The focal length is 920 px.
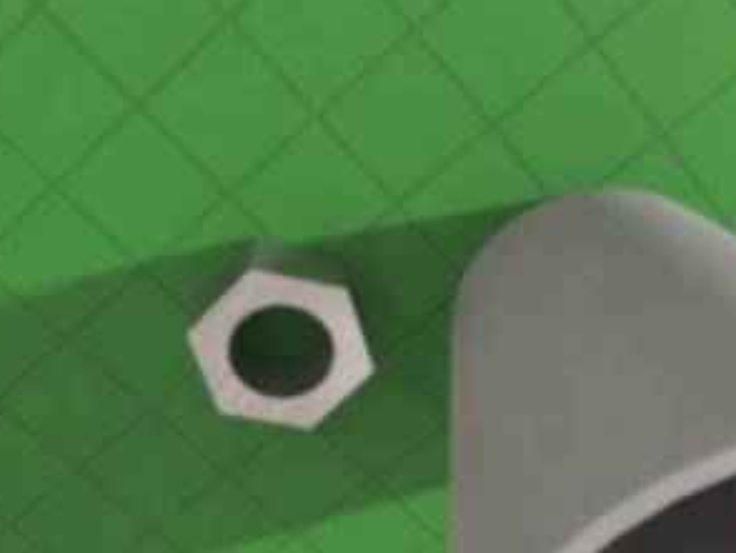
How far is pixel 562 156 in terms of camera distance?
0.18 metres

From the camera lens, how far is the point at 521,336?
13.9 cm

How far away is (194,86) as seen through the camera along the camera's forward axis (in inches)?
6.83

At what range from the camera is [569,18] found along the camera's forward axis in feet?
0.56

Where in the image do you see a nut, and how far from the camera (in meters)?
(274, 376), 0.190 meters

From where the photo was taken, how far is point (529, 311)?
143 millimetres

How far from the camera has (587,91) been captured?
0.581 feet
